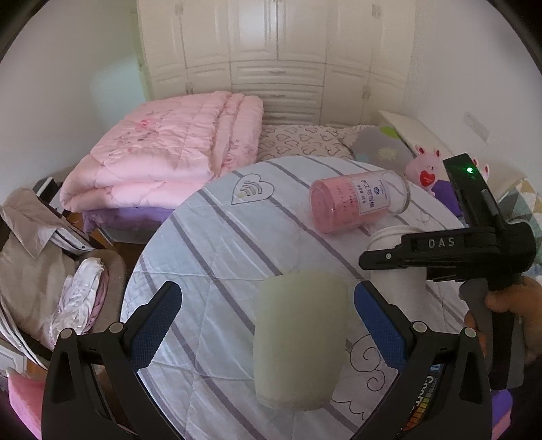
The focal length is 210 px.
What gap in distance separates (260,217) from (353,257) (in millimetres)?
126

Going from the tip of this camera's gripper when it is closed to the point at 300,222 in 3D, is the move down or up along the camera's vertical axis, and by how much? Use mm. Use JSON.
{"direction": "up", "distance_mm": 36}

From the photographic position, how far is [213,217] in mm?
269

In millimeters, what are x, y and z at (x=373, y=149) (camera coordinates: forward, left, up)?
(956, -568, 394)

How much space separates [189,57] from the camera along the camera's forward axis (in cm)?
124.5

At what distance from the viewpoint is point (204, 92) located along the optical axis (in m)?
1.51

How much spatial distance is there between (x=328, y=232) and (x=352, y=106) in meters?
1.80

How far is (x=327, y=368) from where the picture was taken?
112 millimetres

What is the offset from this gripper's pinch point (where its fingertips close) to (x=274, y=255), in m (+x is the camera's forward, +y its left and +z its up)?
(0.103, -0.008, -0.001)

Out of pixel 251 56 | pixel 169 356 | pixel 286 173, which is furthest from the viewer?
pixel 251 56

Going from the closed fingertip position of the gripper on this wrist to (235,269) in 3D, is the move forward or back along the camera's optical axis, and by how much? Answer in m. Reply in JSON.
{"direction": "forward", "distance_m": 0.092}

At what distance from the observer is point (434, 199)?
0.966 ft

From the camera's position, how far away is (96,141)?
1.78 m

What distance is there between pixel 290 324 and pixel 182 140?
2.721ft

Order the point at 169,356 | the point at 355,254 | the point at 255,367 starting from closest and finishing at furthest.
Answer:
the point at 255,367 < the point at 169,356 < the point at 355,254

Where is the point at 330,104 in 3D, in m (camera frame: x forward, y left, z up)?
(1.548, -0.550, 1.038)

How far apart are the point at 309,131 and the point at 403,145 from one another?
633 millimetres

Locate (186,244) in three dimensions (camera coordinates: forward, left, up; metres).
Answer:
(0.243, 0.099, -0.026)

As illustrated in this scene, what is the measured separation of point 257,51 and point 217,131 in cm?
104.6

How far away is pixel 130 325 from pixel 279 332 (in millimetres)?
96

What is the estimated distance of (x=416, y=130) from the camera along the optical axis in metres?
1.07

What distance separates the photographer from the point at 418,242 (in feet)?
0.39

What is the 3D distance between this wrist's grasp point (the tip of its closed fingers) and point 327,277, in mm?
47

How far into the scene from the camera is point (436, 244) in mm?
107

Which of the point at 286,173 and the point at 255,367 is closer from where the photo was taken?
the point at 255,367

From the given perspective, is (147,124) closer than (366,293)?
No

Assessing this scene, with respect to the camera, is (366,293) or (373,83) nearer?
(366,293)
